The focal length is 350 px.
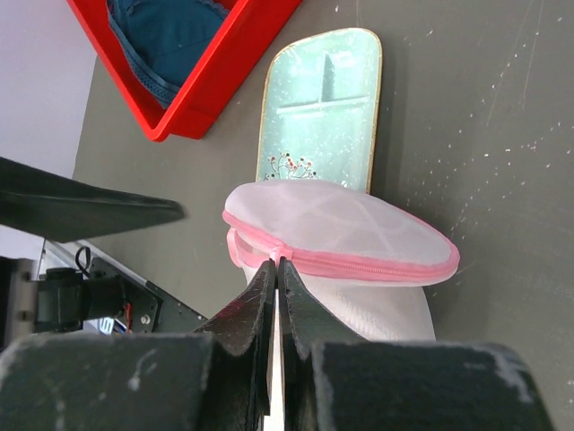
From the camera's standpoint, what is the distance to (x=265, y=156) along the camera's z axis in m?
0.40

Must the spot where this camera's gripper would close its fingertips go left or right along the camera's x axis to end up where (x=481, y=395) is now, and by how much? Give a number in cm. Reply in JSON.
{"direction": "right", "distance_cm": 2.1}

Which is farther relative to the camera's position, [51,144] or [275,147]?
[51,144]

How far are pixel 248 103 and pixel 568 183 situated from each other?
34.2cm

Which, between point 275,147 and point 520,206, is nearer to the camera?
point 520,206

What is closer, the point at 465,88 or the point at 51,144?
the point at 465,88

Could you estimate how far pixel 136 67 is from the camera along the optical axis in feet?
1.42

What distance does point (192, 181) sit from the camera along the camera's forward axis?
49.9cm

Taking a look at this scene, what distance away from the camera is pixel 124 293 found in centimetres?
55.2

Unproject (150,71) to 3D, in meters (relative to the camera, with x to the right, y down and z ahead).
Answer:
(-0.172, -0.185, 0.439)

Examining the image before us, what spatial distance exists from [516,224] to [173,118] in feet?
1.20

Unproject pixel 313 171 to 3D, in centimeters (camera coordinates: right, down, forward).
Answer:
(2.9, -5.1, 37.9)

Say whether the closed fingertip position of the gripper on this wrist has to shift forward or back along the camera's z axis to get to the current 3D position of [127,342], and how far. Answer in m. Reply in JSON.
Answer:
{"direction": "back", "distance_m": 0.116}

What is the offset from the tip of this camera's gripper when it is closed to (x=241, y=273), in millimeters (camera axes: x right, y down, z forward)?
(-53, 48, 290)

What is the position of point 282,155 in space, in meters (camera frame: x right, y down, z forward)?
(-0.005, -0.071, 0.399)

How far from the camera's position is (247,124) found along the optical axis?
0.45 m

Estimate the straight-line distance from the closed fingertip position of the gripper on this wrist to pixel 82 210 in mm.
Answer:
94

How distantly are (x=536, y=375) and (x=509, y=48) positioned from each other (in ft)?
0.87

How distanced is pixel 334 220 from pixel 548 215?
0.621 ft

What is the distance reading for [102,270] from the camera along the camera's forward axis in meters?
0.60

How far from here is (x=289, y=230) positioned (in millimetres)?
176

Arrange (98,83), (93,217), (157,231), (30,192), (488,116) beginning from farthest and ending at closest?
(98,83), (157,231), (488,116), (93,217), (30,192)

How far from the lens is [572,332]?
25.8 centimetres

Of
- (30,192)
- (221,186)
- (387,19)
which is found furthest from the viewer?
(221,186)

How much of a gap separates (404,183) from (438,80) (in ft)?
0.32

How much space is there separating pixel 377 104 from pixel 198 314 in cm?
34.8

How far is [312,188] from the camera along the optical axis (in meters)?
0.23
